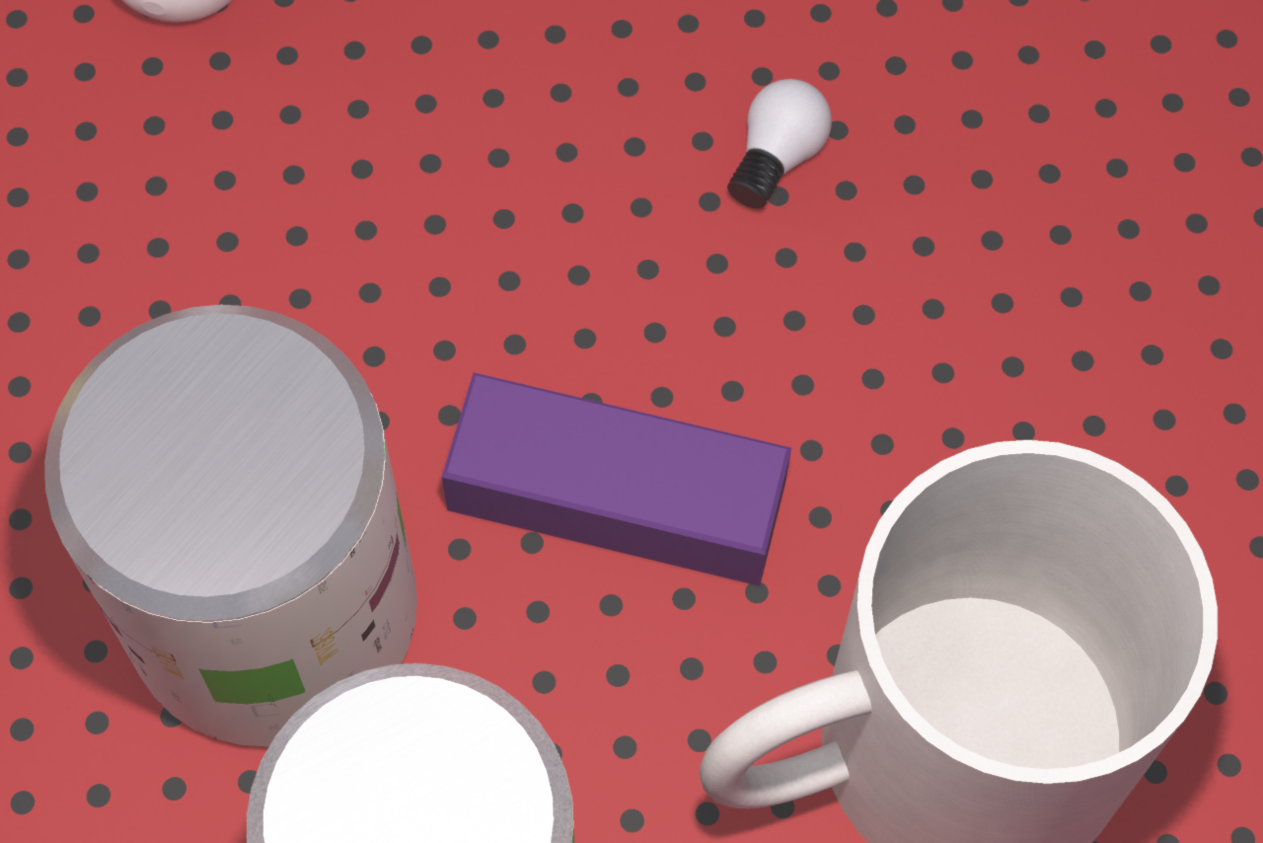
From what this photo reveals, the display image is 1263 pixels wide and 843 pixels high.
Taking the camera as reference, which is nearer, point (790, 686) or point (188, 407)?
point (188, 407)

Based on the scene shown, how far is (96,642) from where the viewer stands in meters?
0.66

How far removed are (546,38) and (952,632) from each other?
0.672 feet

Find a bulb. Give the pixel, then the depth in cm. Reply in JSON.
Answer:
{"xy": [780, 138], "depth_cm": 69.7}

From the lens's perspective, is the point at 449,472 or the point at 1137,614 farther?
the point at 449,472

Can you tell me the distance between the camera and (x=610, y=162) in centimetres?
71.6

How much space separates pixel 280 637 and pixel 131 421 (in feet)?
0.19

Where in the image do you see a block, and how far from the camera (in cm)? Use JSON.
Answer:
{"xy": [616, 478], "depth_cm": 65.2}

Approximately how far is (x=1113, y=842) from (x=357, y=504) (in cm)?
21.5

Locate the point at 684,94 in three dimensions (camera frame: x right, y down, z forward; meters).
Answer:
(0.015, -0.091, 0.724)

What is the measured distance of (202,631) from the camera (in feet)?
1.84

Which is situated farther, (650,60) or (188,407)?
(650,60)

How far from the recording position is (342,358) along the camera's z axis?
1.888ft

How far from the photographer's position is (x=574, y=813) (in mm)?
646

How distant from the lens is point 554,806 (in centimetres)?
52.3

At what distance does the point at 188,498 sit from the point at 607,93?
215 millimetres

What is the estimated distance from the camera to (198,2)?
27.83 inches

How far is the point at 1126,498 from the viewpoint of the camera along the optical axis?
22.63 inches

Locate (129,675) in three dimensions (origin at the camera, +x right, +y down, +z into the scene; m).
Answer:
(-0.127, 0.064, 0.659)
